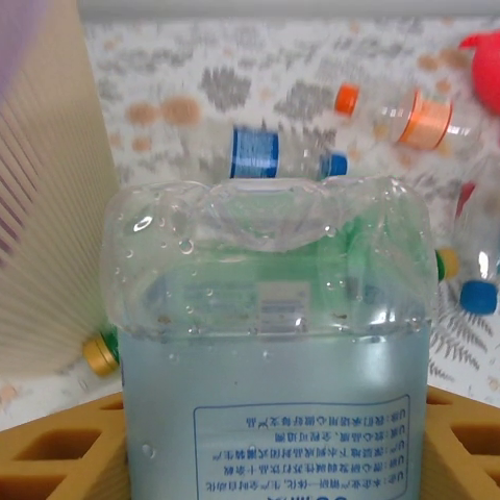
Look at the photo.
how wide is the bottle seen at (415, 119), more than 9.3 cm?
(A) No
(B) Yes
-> A
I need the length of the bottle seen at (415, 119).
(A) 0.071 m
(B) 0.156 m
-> B
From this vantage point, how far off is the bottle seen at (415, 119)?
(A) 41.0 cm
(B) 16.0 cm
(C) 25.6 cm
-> A
